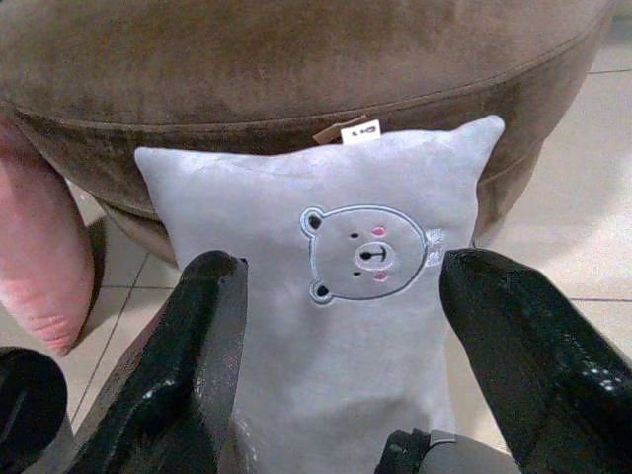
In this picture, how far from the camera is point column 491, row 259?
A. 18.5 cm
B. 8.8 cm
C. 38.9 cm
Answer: B
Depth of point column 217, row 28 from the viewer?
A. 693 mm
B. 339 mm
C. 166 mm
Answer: B
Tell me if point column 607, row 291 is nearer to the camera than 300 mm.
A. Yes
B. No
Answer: B
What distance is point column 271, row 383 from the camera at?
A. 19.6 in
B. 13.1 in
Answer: B
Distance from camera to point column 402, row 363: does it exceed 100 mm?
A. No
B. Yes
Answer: B
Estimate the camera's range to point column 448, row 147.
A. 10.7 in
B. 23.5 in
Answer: A
